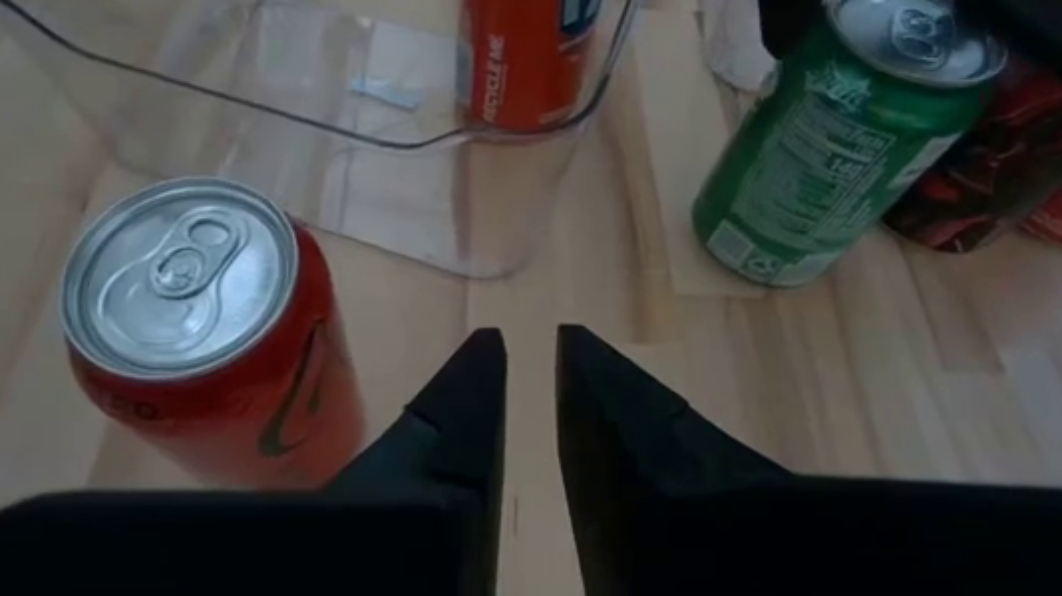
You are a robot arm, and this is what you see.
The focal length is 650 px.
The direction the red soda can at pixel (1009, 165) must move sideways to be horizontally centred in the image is left.
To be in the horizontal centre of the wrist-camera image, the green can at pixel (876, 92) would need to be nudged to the left.
